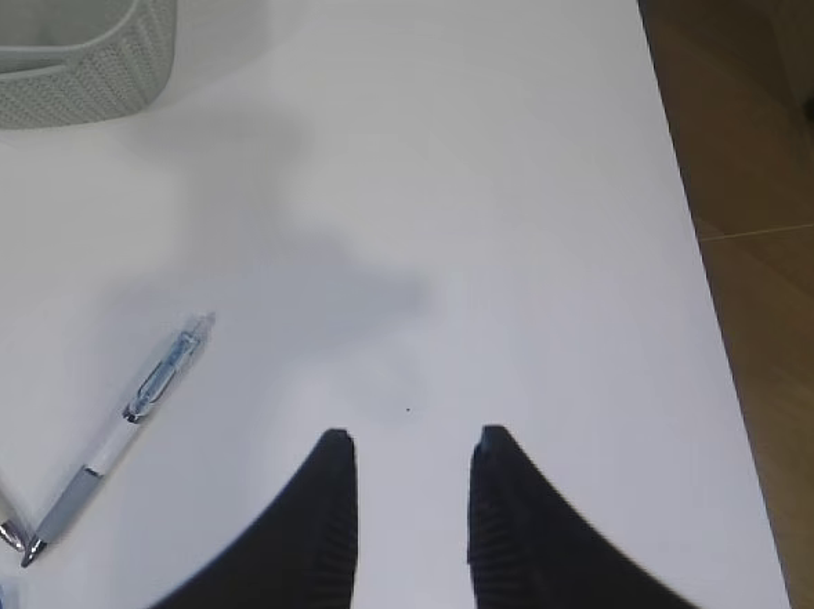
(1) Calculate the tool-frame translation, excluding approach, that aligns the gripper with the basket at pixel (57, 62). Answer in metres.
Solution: 0.157m left and 0.045m up
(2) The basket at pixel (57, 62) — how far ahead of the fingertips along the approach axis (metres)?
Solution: ~0.236m
